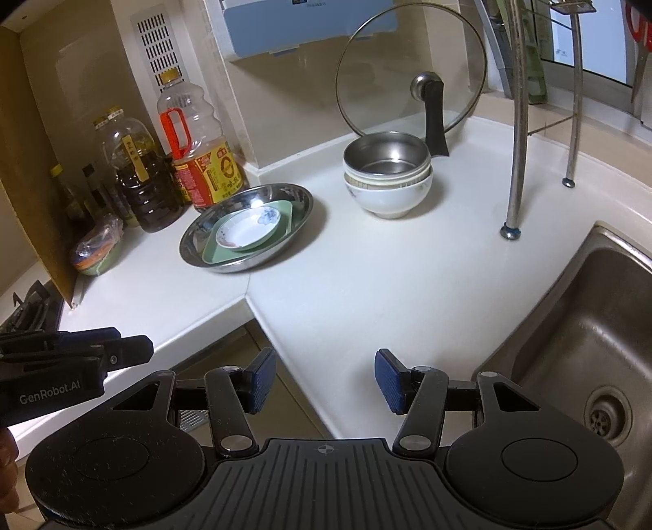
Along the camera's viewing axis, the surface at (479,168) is 19.5 in out.
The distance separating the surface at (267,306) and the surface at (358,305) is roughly 4.2 in.
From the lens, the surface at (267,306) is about 13.7 in away.
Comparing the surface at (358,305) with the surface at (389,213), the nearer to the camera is the surface at (358,305).
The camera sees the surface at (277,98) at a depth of 18.1 in.
